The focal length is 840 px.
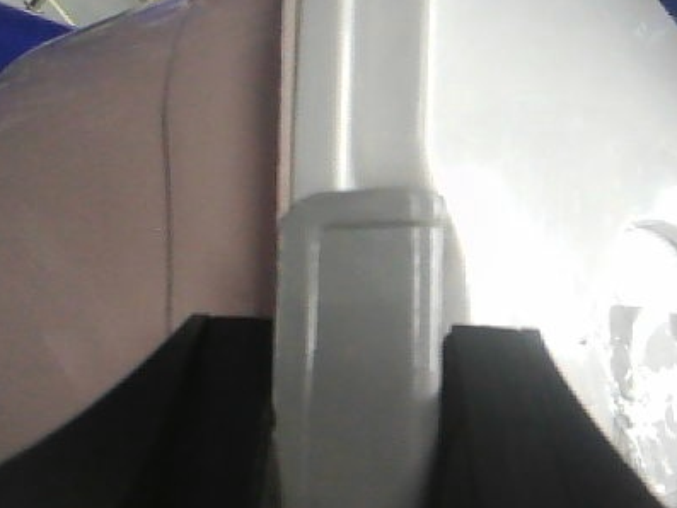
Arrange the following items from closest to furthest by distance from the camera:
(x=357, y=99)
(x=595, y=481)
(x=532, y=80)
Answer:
(x=595, y=481), (x=357, y=99), (x=532, y=80)

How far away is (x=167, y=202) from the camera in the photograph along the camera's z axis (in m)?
0.139

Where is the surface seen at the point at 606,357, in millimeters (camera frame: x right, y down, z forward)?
(55, 21, 175)

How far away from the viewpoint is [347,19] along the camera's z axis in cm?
10.9

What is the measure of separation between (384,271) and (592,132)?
0.090 metres

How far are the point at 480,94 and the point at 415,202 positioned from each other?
0.036 m

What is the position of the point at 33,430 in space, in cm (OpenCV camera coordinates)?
(-5.8, 3.3, 16.3)

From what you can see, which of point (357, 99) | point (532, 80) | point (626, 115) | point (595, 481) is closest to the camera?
point (595, 481)

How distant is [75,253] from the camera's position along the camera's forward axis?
155mm

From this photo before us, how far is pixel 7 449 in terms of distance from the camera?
0.549 feet

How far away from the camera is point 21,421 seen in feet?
0.540

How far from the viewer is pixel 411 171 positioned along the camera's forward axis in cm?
11.7

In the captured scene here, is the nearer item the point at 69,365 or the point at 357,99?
the point at 357,99

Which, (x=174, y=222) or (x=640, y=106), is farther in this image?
(x=640, y=106)

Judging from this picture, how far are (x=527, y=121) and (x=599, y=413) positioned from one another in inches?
2.52

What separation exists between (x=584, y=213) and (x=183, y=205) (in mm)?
79

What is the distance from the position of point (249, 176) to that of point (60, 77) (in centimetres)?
6.2

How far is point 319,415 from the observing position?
0.316 ft

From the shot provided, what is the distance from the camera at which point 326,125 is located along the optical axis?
0.113 m

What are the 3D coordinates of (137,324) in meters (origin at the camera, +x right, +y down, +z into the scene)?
(-0.034, 0.012, 0.145)

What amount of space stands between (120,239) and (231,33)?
0.041 meters

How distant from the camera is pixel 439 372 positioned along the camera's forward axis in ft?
0.322
